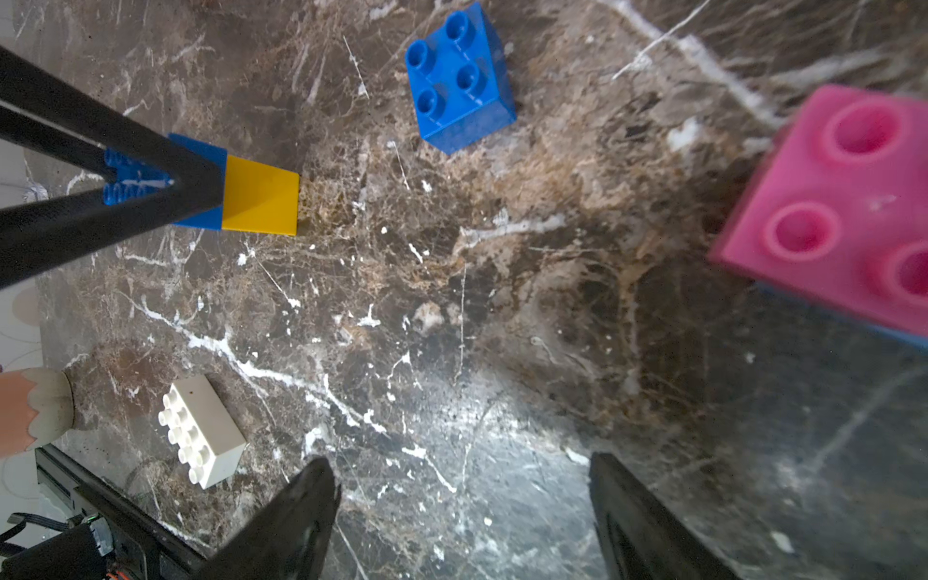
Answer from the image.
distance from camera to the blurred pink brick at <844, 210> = 55 millimetres
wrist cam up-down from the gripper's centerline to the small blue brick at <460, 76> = 98 millimetres up
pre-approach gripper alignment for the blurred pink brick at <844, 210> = 65 millimetres to the right, 74 millimetres up
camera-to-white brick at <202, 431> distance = 211 millimetres
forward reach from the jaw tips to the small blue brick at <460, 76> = 61 millimetres
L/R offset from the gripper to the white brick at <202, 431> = 171 millimetres to the left
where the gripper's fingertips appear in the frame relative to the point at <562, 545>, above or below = above
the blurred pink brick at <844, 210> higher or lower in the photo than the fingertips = higher
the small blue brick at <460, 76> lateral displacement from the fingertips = 2 millimetres to the left
